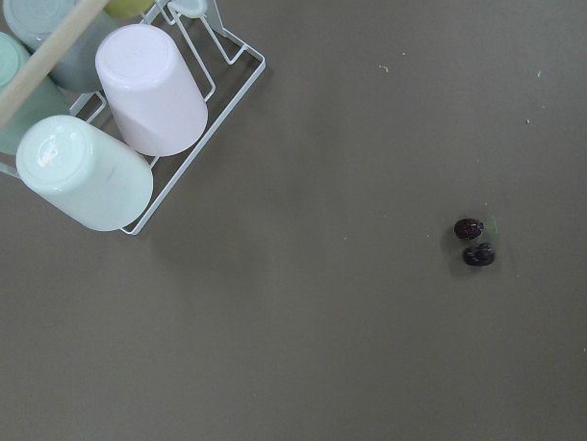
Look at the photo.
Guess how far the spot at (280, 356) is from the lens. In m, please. 0.438 m
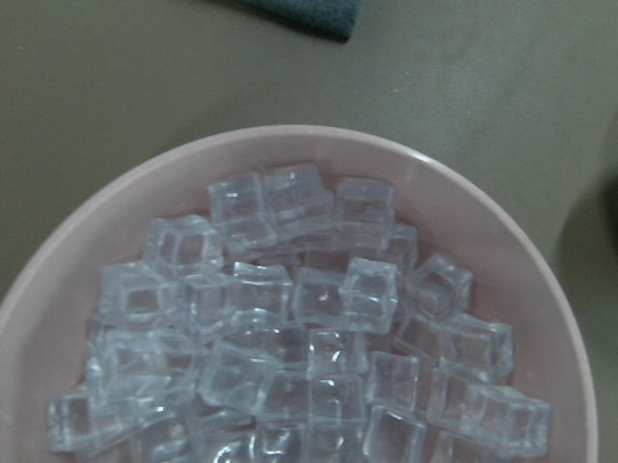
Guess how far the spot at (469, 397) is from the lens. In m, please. 0.183 m
